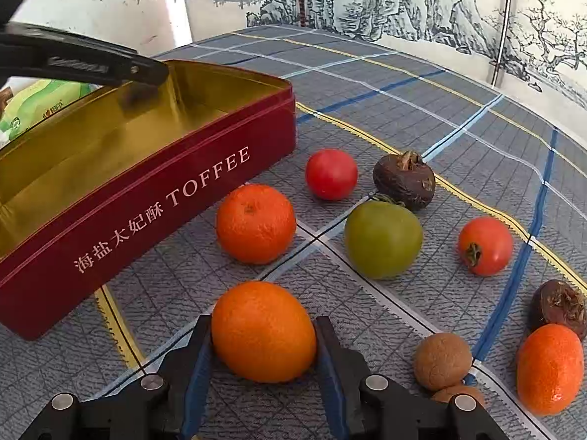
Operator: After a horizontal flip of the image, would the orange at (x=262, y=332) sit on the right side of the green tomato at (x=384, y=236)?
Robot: yes
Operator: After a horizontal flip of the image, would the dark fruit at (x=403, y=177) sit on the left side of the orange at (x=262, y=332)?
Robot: yes
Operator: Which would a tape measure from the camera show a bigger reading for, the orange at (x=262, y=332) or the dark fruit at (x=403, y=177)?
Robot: the dark fruit
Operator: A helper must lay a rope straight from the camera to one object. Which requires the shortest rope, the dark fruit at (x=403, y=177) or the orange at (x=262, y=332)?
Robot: the orange
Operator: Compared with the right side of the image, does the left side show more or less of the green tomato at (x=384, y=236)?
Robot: less
